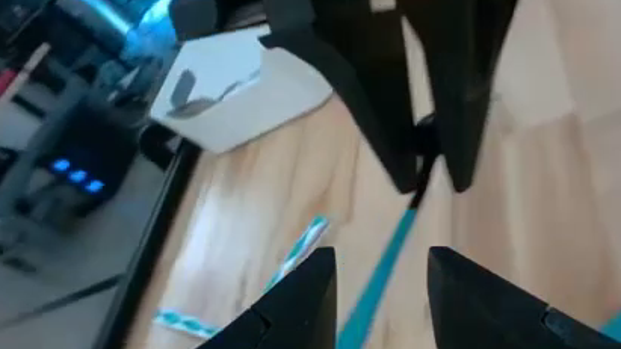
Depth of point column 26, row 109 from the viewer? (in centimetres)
354.9 centimetres
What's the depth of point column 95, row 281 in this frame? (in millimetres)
2715 millimetres
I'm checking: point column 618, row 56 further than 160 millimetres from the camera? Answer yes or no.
yes
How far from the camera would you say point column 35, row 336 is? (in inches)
111.1 inches
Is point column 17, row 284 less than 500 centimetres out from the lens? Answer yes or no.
yes
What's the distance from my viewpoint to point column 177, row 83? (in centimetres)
55.7 centimetres
